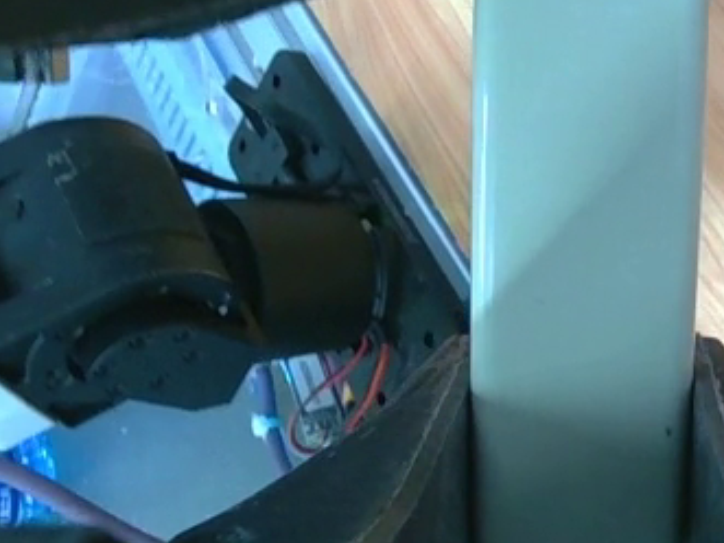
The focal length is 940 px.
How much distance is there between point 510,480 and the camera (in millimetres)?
116

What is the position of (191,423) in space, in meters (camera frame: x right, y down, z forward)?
(-0.084, 0.078, 0.518)

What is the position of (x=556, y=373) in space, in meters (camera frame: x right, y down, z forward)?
(0.024, 0.012, 0.112)

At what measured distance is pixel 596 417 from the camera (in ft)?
0.367

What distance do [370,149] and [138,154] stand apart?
105mm

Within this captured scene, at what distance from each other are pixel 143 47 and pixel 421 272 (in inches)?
10.00

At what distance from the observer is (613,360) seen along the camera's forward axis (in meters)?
0.110

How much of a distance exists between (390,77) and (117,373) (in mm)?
157

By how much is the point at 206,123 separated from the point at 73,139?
0.182 m

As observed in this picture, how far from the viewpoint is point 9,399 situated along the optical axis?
0.974ft

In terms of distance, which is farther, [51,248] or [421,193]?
[421,193]

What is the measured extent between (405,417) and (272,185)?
28.4cm

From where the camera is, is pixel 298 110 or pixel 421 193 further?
pixel 298 110

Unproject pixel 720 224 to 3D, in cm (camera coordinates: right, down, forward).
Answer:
(10.6, -1.4, 26.4)

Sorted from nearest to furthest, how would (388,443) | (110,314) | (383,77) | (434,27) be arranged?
1. (388,443)
2. (110,314)
3. (434,27)
4. (383,77)

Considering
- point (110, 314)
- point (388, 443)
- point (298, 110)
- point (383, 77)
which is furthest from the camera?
point (298, 110)

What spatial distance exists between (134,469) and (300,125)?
10.09 inches

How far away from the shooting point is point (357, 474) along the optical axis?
0.307 ft

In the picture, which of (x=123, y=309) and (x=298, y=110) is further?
(x=298, y=110)

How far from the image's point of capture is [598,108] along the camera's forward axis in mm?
106

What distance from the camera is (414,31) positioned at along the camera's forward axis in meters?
0.366

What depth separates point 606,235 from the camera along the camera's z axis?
0.353ft

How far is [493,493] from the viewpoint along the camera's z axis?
0.118m
